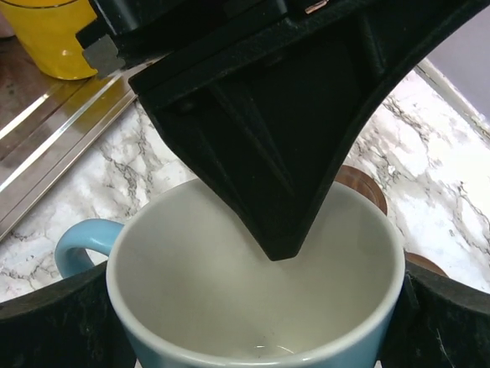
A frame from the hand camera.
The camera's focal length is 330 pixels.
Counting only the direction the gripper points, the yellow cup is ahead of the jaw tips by 244 mm.
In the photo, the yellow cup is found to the left of the gripper.
